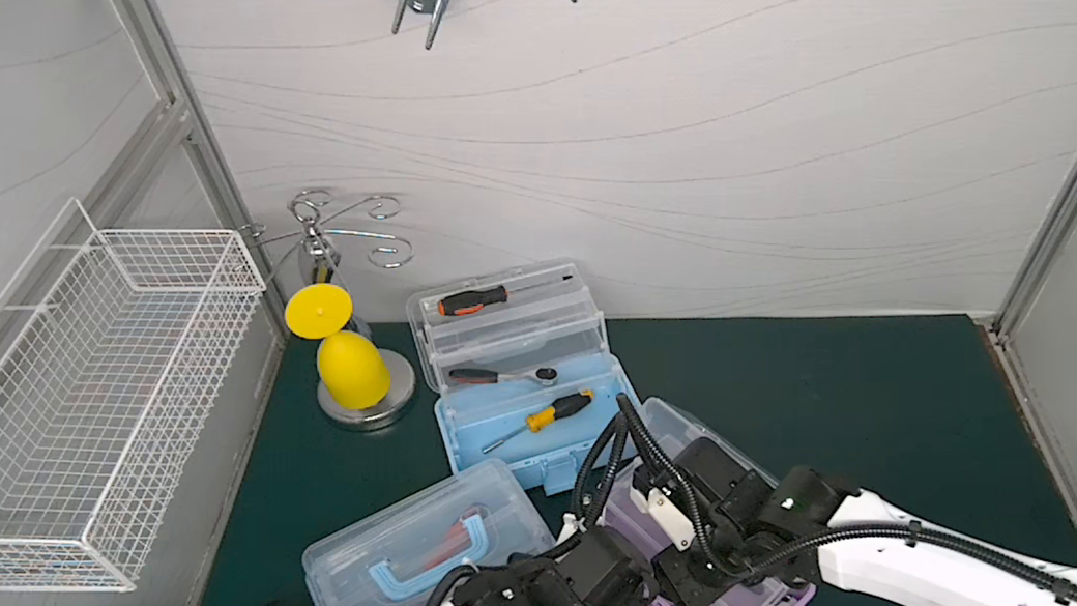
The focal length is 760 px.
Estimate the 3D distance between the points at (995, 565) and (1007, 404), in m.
0.758
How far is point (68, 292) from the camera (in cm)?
72.9
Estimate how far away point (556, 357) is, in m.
1.100
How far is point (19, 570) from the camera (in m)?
0.580
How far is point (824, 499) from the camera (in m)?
0.585
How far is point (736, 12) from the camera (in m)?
0.881
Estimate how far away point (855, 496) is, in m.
0.574
